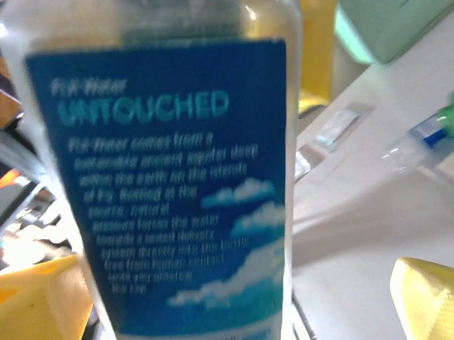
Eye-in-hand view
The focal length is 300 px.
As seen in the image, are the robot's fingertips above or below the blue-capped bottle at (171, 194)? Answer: Below.
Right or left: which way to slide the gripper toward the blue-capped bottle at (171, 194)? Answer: Left.
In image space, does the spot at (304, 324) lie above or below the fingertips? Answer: Below.
